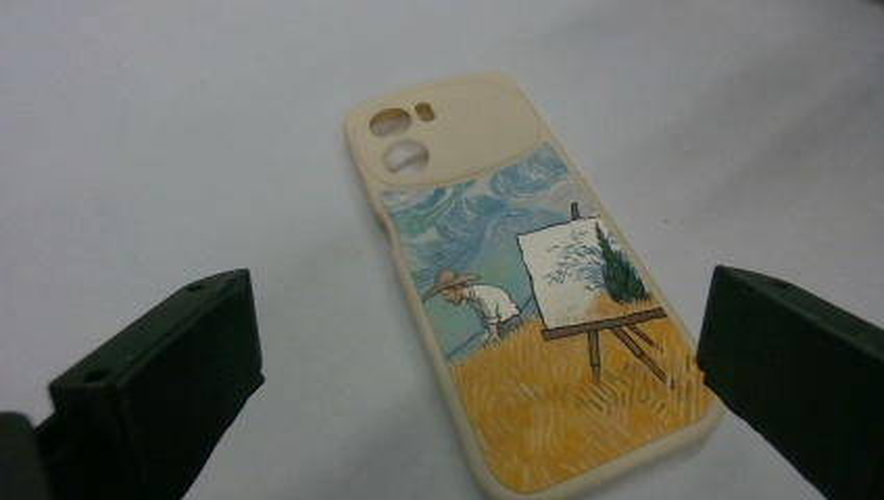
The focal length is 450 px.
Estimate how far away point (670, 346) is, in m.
0.14
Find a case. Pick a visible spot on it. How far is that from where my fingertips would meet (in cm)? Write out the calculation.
Where the fingertips would meet: pixel (480, 280), depth ≈ 11.4 cm
Case: pixel (522, 290), depth ≈ 15.3 cm
Ahead = object depth - fingertip depth = 15.3 - 11.4 = 3.9 cm
Right of the fingertips ≈ 1.7 cm
Down from the fingertips ≈ 0.6 cm
Distance = sqrt(ahead^2 + right^2 + down^2) = sqrt(3.9^2 + 1.7^2 + 0.6^2) = 4.3 cm
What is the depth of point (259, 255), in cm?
17.1
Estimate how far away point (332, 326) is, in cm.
15.6
